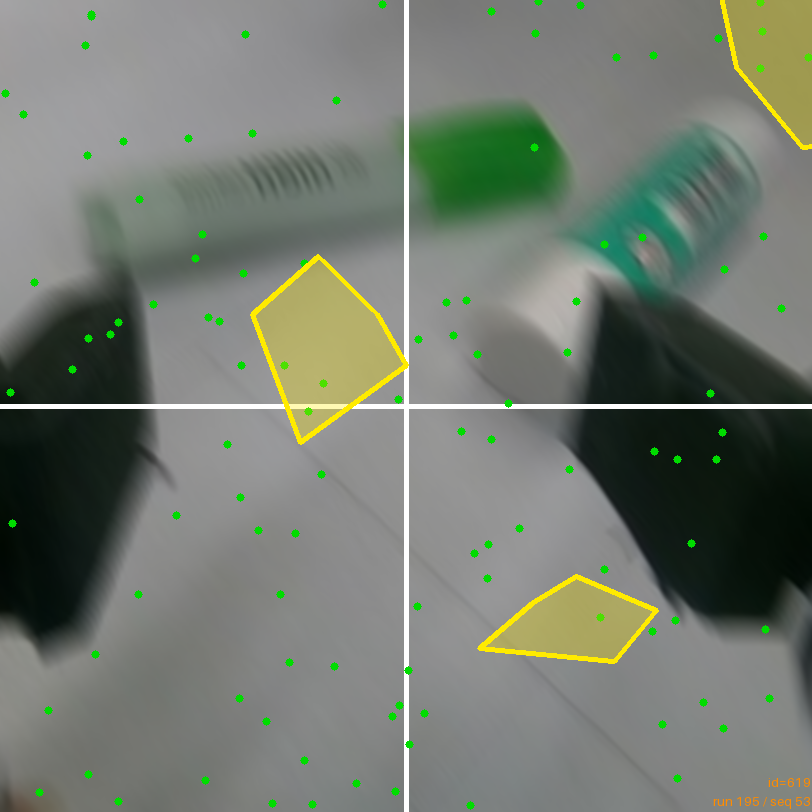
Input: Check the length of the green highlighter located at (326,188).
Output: 4.7 inches
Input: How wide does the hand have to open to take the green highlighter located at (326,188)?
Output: 0.9 inches
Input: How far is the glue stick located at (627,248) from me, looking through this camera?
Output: 6.1 inches
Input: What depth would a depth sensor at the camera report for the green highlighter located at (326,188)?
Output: 6.9 inches
